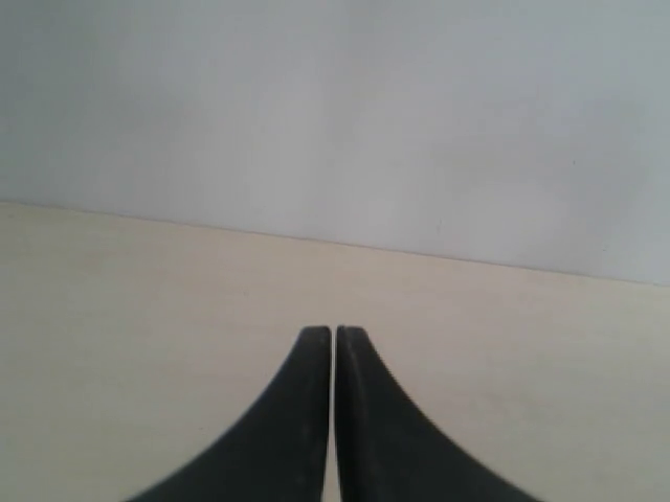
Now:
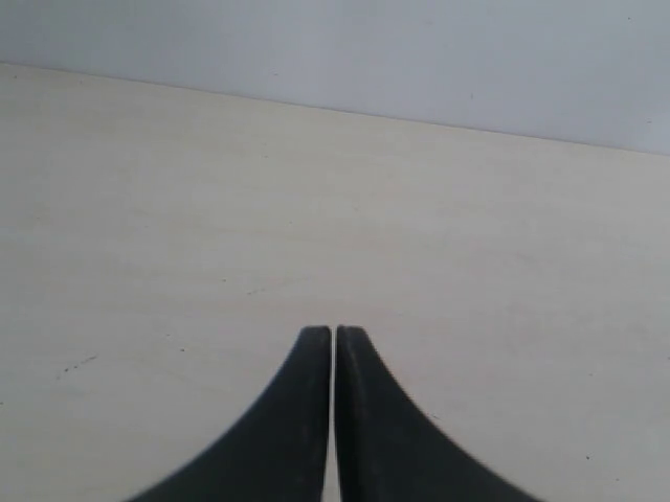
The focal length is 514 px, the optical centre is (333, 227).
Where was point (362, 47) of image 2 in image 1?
[336, 185]
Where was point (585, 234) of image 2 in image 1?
[548, 365]
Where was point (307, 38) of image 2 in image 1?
[285, 177]
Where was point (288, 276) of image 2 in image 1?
hidden
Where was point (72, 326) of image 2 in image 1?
[49, 487]
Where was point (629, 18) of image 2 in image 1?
[573, 160]
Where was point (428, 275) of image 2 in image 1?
hidden
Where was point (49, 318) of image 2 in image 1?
[27, 478]
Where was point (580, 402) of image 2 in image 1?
out of view
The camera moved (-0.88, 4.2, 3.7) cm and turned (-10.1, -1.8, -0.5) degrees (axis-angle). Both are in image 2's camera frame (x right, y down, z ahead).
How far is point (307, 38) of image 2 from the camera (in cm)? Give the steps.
Match in image 1: (285, 177)
Lens distortion: small
Corrected for the turn = (285, 177) rotated by (10.1, 1.8, 0.5) degrees = (301, 83)
Shift in y = 83 − 38 = 45 px
Pixels from centre = 83 − 227 = -144 px
Depth = (focal length × move down − pixels from centre × move ahead) / shift = (514 × 4.2 − (-144) × 3.7) / 45 = (2158.8 − (-532.8)) / 45 = 2691.6 / 45 = 59.8 cm
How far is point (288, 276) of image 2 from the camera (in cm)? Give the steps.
Match in image 1: hidden, so can't triangulate
Depth ≈ 39.6 cm
